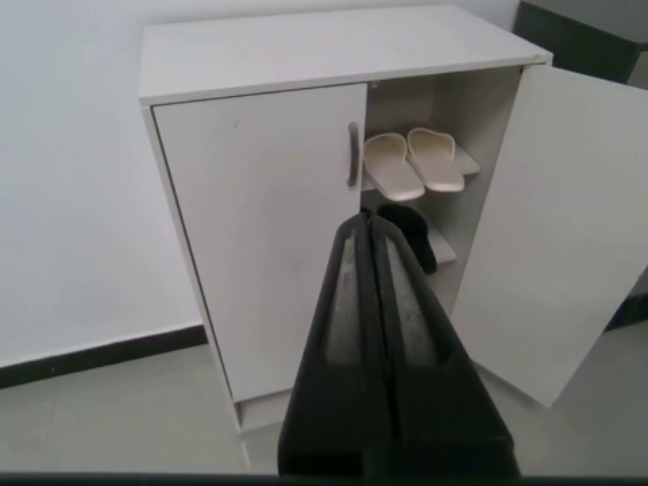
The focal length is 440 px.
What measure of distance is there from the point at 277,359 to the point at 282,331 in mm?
94

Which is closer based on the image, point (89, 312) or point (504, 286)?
point (504, 286)

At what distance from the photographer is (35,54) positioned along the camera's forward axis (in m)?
0.756

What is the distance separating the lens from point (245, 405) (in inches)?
44.61

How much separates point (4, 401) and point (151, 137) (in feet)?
3.449

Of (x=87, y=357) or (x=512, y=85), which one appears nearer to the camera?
(x=512, y=85)

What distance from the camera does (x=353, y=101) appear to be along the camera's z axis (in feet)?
1.993

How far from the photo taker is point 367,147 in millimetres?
826

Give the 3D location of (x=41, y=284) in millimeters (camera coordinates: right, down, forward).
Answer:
(-662, 97, 1044)

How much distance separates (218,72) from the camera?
1.909 ft

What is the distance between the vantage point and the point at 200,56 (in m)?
0.630

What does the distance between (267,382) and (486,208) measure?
601 millimetres

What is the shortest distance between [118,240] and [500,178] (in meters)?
0.833

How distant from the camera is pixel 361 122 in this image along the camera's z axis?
2.063 ft

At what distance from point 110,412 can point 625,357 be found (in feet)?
4.866

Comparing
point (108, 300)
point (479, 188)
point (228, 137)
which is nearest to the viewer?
point (228, 137)

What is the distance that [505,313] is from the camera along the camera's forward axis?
942 mm

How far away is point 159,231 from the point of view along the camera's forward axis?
3.406 ft

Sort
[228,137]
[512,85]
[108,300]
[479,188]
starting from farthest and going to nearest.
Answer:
[108,300], [479,188], [512,85], [228,137]

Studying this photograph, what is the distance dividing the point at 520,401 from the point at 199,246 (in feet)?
3.272

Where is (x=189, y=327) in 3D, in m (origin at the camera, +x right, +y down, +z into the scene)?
(-0.382, 0.241, 1.264)

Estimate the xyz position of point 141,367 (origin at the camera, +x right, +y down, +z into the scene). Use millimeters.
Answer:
(-517, 354, 1256)
